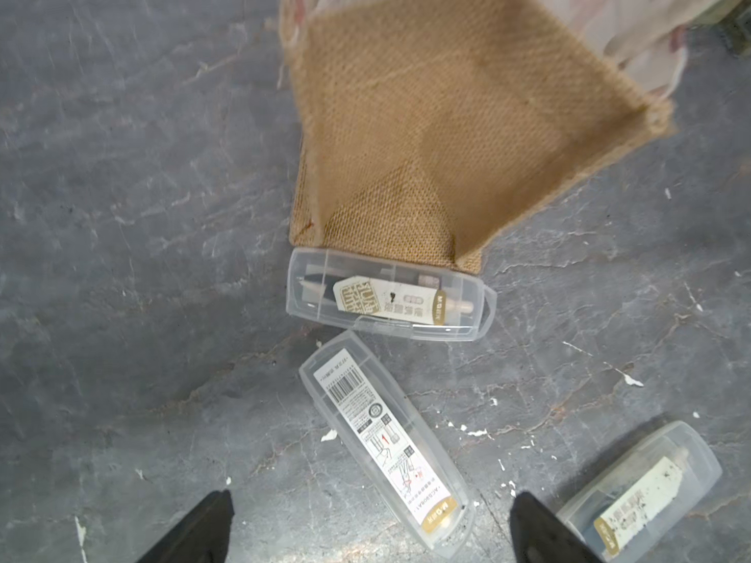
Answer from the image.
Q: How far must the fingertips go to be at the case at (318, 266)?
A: about 0.14 metres
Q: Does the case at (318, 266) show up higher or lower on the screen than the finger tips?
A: higher
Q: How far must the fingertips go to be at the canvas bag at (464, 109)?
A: about 0.15 metres
